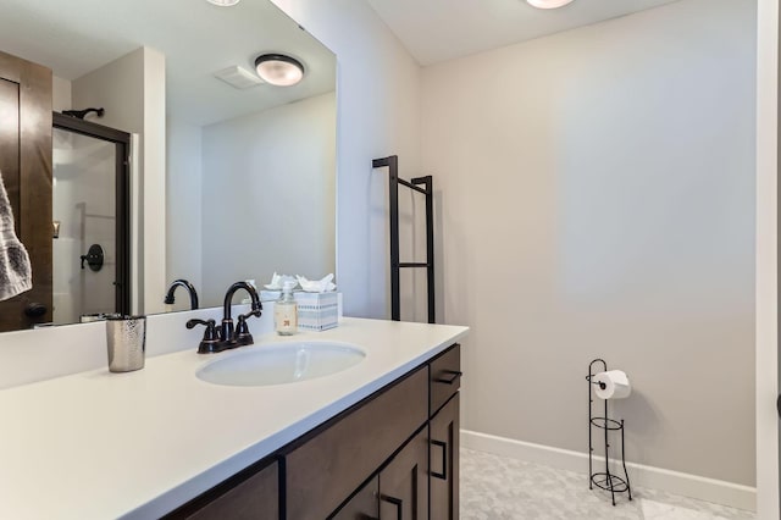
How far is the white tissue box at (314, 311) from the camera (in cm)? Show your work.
Edge pixels: (297, 311), (339, 311)
Real span ~ 14.2 cm
Span in the image = 339 - 297 = 42 px
Focal length ~ 400 px
Depth = focal length * real span / span in the image = 400 * 14.2 / 42 = 135.2 cm
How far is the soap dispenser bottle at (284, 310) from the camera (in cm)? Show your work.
Edge pixels: (285, 278), (287, 335)
Real span ~ 18.0 cm
Span in the image = sqrt((287 - 285)**2 + (335 - 278)**2) = 57 px
Depth = focal length * real span / span in the image = 400 * 18.0 / 57 = 126.3 cm
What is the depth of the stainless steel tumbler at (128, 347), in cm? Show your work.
Edge pixels: (126, 315), (126, 372)
Real span ~ 11.7 cm
Span in the image = 372 - 315 = 57 px
Depth = focal length * real span / span in the image = 400 * 11.7 / 57 = 82.1 cm
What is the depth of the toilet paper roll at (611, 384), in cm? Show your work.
Edge pixels: (592, 384), (630, 384)
Real span ~ 17.2 cm
Span in the image = 630 - 592 = 38 px
Depth = focal length * real span / span in the image = 400 * 17.2 / 38 = 181.1 cm
